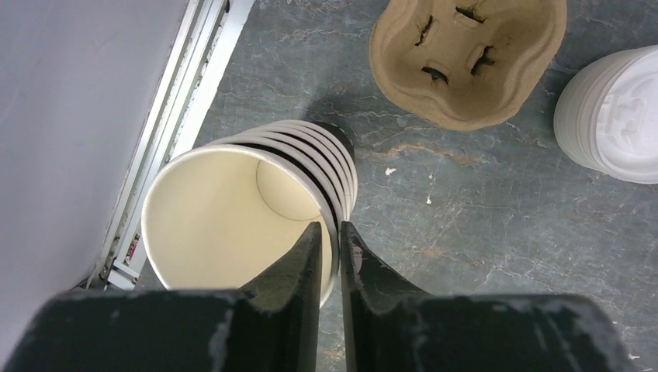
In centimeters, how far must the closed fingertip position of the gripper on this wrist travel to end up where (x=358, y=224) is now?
19.7

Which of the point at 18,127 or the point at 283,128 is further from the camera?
the point at 18,127

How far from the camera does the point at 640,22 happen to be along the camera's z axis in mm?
254

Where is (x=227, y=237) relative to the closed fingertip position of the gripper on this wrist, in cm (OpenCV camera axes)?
(-5.9, 1.1, 4.4)

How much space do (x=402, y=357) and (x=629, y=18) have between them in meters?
0.345

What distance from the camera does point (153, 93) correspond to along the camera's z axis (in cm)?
37.3

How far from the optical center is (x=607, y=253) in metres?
0.312

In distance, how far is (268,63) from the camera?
30.9cm

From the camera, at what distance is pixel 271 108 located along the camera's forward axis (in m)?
0.321

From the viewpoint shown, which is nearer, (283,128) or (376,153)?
(283,128)

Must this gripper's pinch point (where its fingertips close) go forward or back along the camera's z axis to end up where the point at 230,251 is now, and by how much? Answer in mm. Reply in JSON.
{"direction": "forward", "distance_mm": 41}

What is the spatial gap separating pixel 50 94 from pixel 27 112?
0.069 feet

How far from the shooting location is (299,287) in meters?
0.079

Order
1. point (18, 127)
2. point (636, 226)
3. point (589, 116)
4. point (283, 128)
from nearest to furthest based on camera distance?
point (283, 128) < point (589, 116) < point (18, 127) < point (636, 226)

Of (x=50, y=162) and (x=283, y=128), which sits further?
(x=50, y=162)

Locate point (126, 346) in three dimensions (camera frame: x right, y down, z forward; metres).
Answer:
(-0.019, 0.015, 0.030)

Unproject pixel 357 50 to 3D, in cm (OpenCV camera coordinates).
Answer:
(2.0, -11.9, 29.3)

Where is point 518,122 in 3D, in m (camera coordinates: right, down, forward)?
(0.160, -0.056, 0.289)

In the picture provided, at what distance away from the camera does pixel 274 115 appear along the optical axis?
0.323 metres

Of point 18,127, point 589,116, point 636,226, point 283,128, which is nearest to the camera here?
point 283,128

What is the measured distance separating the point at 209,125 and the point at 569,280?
389mm

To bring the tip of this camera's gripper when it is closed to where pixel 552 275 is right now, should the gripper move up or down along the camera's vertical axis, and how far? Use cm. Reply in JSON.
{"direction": "down", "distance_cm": 6.9}

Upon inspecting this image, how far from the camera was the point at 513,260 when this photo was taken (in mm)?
329

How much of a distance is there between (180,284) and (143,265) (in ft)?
1.012

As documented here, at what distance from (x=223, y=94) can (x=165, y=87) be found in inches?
3.60

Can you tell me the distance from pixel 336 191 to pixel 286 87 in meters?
0.182

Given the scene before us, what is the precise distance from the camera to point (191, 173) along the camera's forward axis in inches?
6.23
